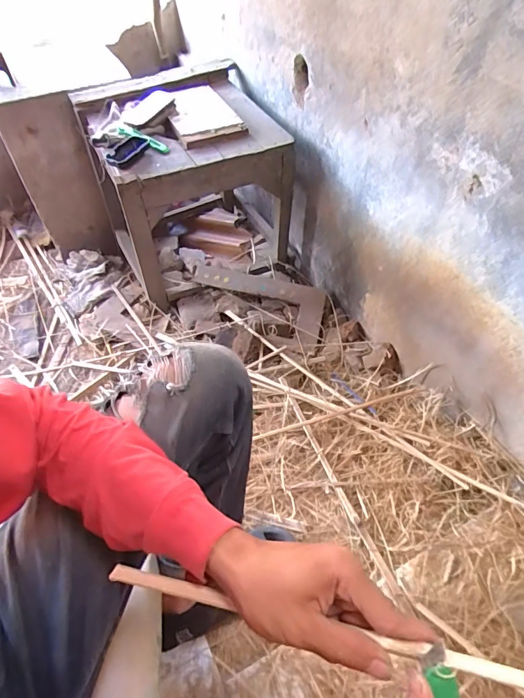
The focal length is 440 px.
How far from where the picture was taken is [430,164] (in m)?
0.759

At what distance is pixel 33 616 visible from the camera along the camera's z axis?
42.9 centimetres

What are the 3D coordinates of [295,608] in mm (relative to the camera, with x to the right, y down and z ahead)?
(23, 176, 295)

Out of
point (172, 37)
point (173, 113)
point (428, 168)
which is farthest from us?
point (172, 37)

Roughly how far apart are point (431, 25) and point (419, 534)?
2.847 ft

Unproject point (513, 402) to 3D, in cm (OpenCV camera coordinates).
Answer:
(46.5, 10.0, 80.4)

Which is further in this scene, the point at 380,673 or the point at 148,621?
the point at 148,621

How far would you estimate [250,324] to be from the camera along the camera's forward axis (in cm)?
116.2

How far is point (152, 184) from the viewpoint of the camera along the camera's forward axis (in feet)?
3.141

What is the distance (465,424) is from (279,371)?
0.443 meters

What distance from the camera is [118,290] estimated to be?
129.0cm

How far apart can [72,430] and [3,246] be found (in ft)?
4.464

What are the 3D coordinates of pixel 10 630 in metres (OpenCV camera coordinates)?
(-0.245, 0.275, 0.424)

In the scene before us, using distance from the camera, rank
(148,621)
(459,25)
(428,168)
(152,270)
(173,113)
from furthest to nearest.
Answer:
(152,270)
(173,113)
(428,168)
(459,25)
(148,621)

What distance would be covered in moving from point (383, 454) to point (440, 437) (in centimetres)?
12.1

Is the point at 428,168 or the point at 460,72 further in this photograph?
the point at 428,168

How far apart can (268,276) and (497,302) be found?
697 millimetres

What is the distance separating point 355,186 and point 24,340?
37.50 inches

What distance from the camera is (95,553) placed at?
0.438 m

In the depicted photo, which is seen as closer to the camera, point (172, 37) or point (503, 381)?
point (503, 381)

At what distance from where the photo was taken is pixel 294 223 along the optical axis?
1245 mm

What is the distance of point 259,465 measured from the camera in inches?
36.96

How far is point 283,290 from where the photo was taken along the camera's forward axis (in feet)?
4.065
